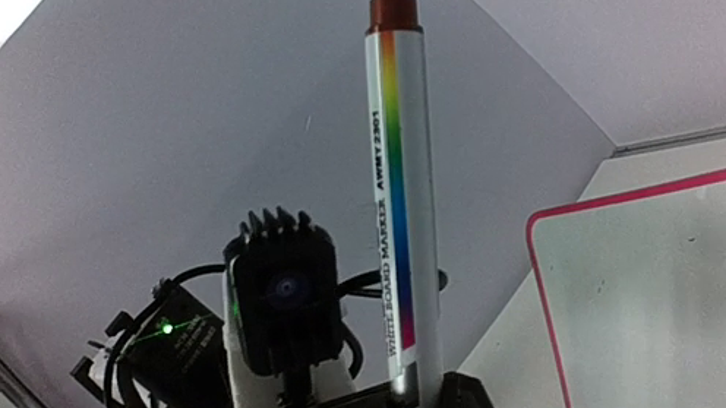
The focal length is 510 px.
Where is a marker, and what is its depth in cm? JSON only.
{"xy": [400, 127], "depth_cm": 9.0}
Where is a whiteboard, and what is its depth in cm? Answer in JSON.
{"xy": [717, 303], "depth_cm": 23.6}
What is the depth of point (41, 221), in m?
0.640
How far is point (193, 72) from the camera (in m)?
0.744
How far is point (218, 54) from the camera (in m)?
0.761
